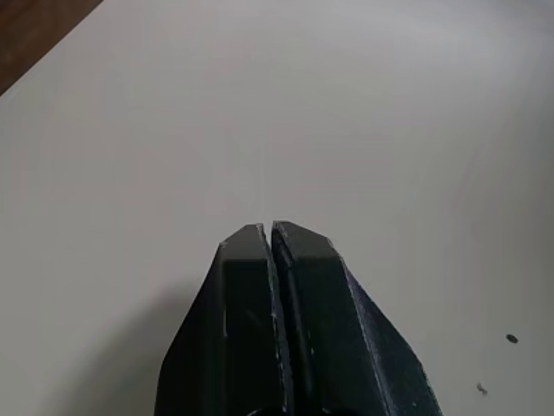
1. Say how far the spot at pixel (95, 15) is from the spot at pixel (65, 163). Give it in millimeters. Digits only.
83
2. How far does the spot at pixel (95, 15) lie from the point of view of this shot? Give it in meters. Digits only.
0.195
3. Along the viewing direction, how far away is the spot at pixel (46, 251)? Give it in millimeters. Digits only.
117
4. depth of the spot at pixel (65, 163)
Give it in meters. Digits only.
0.138
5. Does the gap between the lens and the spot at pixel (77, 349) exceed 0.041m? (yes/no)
yes
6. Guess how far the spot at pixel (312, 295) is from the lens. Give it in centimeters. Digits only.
7.1
